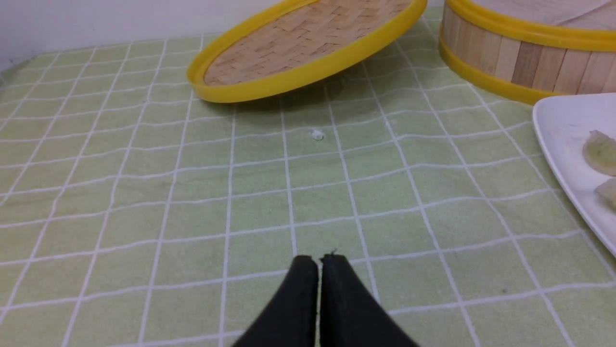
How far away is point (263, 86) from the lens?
0.364 m

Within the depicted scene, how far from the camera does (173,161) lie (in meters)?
0.385

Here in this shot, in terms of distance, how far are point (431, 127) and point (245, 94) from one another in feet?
0.550

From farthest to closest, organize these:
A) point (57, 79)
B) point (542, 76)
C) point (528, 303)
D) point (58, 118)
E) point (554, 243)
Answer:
point (57, 79), point (58, 118), point (542, 76), point (554, 243), point (528, 303)

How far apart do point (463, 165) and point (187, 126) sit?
25.8 cm

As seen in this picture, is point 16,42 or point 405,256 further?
point 16,42

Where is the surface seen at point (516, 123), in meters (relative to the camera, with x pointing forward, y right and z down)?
(0.381, 0.180, -0.049)

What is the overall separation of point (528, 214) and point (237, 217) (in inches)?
8.20

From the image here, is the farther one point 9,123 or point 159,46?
point 159,46

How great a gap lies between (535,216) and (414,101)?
16.6 cm

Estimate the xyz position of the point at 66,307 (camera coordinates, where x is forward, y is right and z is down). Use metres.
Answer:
(0.281, -0.156, 0.082)

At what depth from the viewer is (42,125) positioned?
0.453 metres

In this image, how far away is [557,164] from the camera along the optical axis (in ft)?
1.061

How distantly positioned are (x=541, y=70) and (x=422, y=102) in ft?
0.338

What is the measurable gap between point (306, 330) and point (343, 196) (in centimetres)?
25.7

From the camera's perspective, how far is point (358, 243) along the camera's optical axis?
0.299 meters

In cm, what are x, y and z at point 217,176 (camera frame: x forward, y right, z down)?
(36.4, -7.7, -0.2)

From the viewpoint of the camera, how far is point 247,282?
0.928 feet

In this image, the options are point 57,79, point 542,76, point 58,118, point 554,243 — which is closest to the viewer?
point 554,243

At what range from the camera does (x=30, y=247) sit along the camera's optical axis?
322 mm

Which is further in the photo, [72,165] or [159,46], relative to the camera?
[159,46]

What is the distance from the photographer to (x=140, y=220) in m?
0.333

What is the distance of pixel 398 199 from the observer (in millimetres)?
326
